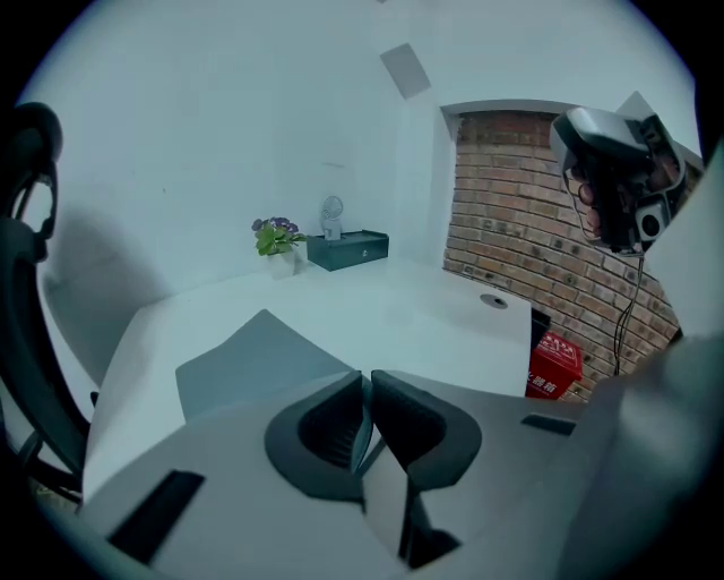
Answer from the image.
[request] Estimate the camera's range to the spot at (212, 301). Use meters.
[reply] 0.286 m
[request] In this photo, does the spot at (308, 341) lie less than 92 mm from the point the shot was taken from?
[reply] no
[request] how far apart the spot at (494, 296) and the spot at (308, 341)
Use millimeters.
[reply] 418 mm
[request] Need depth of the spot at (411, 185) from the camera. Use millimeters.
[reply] 643 mm
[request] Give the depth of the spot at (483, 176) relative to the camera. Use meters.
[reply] 0.574 m
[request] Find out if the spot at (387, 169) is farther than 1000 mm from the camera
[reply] no
